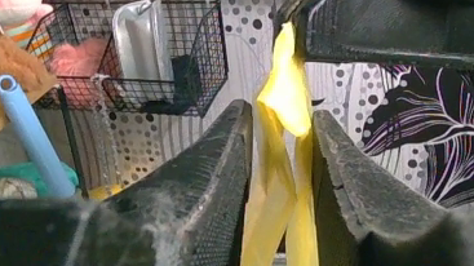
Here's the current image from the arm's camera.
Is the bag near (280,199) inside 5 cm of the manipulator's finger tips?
Yes
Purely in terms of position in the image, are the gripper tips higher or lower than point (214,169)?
Higher
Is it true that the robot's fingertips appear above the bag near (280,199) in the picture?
Yes
